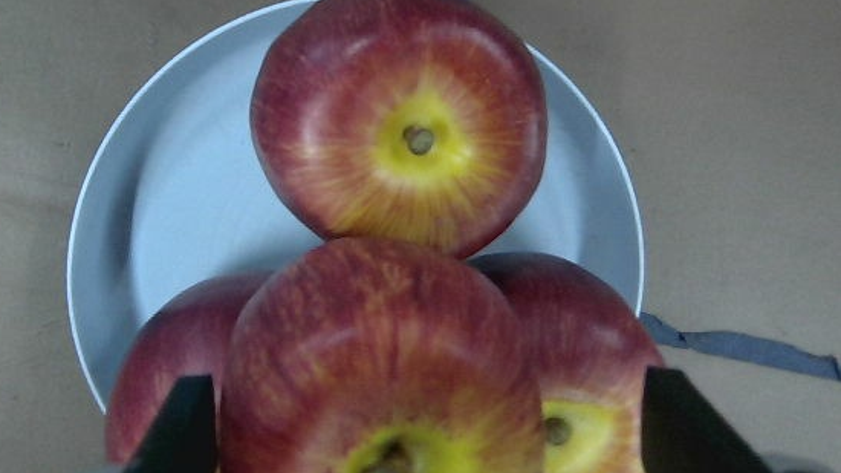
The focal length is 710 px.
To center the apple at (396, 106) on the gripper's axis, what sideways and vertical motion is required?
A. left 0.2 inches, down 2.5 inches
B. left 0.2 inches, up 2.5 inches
B
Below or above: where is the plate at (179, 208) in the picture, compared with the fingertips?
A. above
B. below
A
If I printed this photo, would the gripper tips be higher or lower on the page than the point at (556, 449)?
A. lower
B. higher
B
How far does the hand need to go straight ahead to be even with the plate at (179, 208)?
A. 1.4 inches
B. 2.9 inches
B
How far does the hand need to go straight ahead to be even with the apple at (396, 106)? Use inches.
0.4 inches
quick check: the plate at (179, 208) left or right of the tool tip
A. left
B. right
A
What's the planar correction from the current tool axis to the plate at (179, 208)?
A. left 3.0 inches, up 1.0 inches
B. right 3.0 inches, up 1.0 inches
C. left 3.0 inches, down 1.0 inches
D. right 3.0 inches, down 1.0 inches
A
